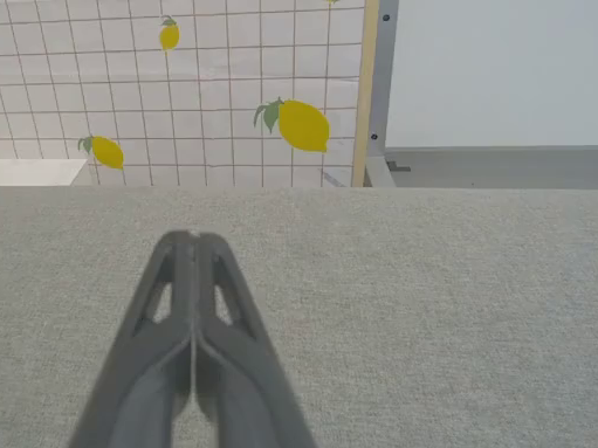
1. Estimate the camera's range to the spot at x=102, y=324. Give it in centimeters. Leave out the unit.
29.6
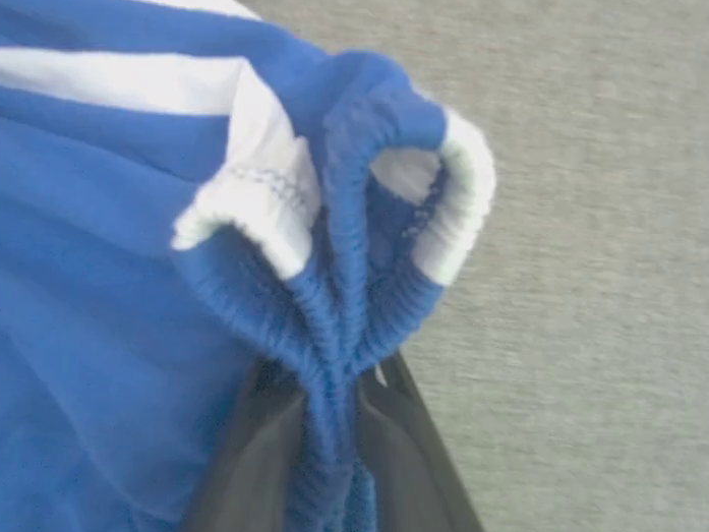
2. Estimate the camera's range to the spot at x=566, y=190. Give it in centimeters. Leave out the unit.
12.6
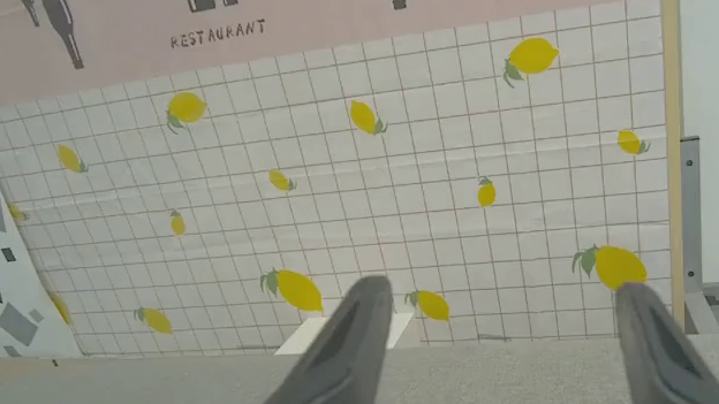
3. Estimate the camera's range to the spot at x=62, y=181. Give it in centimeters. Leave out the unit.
121.6
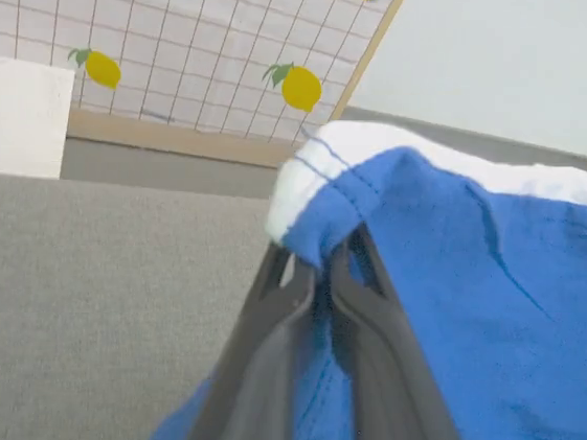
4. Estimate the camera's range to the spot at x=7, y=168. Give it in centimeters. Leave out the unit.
62.6
